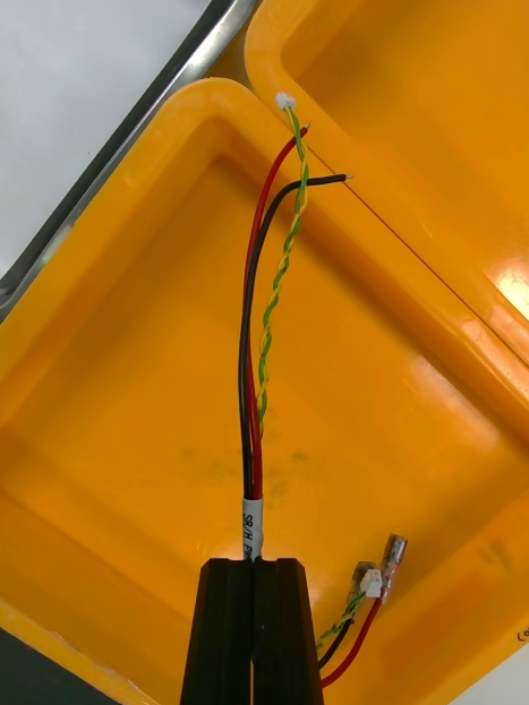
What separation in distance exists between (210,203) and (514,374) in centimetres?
18.7

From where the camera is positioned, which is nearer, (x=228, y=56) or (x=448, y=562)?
(x=228, y=56)

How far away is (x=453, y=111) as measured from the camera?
0.250m

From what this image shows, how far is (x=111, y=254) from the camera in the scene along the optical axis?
8.56 inches

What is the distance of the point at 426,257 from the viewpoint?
207 millimetres

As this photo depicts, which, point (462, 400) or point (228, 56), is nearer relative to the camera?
point (228, 56)

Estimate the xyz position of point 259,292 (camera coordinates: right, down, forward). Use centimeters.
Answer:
(-0.3, -3.6, 27.3)

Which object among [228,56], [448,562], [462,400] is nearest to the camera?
[228,56]

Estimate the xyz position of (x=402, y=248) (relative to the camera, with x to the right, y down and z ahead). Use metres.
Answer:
(0.063, -0.048, 0.205)

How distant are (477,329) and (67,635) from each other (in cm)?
28.7

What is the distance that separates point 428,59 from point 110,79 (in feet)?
0.570

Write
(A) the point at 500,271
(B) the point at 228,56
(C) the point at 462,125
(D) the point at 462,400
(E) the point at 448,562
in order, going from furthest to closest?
1. (E) the point at 448,562
2. (D) the point at 462,400
3. (A) the point at 500,271
4. (C) the point at 462,125
5. (B) the point at 228,56

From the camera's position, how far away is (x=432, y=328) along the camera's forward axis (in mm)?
234

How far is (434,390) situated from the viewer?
0.292 m

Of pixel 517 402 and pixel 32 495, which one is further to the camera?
pixel 32 495

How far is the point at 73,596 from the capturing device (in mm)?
281

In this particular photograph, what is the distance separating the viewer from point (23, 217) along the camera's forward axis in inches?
10.12

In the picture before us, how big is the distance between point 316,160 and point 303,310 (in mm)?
101

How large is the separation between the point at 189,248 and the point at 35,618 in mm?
235

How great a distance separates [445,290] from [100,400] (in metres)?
0.214

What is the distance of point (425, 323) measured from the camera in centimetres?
23.5

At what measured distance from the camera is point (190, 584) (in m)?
0.324

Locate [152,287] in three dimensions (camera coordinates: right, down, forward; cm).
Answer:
(-6.8, -3.9, 27.0)
